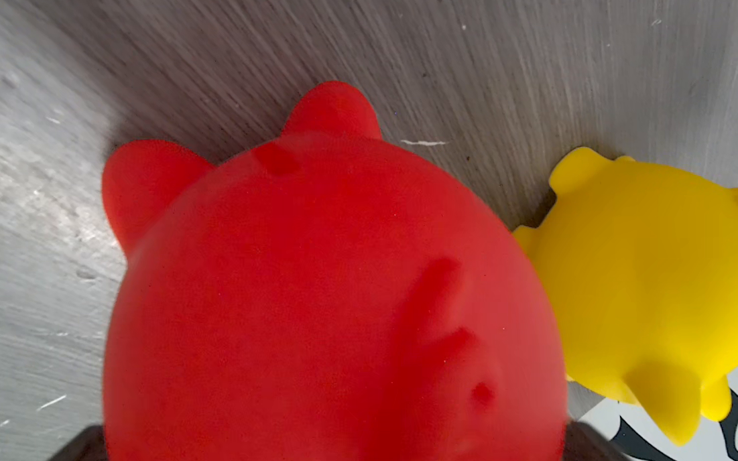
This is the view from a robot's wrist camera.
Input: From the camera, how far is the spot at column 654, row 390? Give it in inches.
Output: The camera is 8.2 in from the spot at column 654, row 390.
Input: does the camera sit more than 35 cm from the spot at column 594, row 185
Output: No.
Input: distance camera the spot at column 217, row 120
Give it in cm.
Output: It's roughly 12.8 cm from the lens.
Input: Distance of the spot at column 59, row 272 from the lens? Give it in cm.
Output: Its depth is about 13.3 cm.
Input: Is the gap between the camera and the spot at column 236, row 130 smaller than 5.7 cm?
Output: No.
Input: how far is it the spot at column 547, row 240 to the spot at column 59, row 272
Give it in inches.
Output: Looks like 8.5 in.
